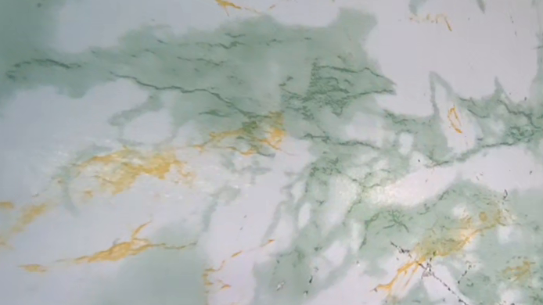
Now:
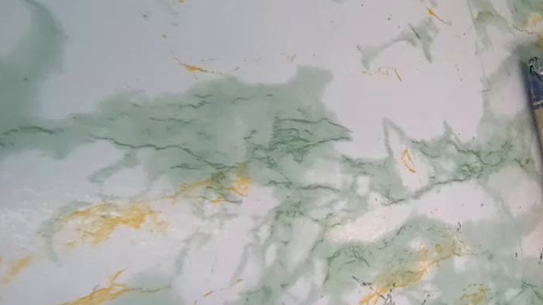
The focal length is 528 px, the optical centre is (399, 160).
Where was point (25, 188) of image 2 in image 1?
[38, 129]
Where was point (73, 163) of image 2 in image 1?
[92, 102]
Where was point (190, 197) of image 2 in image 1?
[219, 147]
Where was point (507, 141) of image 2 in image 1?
out of view
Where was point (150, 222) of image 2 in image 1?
[175, 173]
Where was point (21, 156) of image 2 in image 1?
[34, 93]
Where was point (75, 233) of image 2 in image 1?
[93, 181]
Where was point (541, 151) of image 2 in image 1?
out of view
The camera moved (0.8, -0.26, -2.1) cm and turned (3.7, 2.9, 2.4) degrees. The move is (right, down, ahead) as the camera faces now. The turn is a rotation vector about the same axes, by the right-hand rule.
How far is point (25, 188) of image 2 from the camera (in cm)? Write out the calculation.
Match in image 1: (38, 129)
Lens distortion: small
Without the rotation = (38, 129) rotated by (-3.7, -2.9, -2.4) degrees = (-3, 179)
Disparity in x = -3 − 25 = -28 px
Pixels from centre = -3 − 399 = -402 px
Depth = (focal length × move right − pixels from centre × move ahead) / disparity = (528 × 0.8 − (-402) × (-2.1)) / (-28) = (422.4 − 844.2) / (-28) = -421.8 / (-28) = 15.1 cm
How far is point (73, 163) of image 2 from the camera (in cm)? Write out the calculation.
Match in image 1: (92, 102)
Lens distortion: small
Without the rotation = (92, 102) rotated by (-3.7, -2.9, -2.4) degrees = (55, 149)
Disparity in x = 55 − 73 = -18 px
Pixels from centre = 55 − 399 = -344 px
Depth = (focal length × move right − pixels from centre × move ahead) / disparity = (528 × 0.8 − (-344) × (-2.1)) / (-18) = (422.4 − 722.4) / (-18) = -300 / (-18) = 16.7 cm
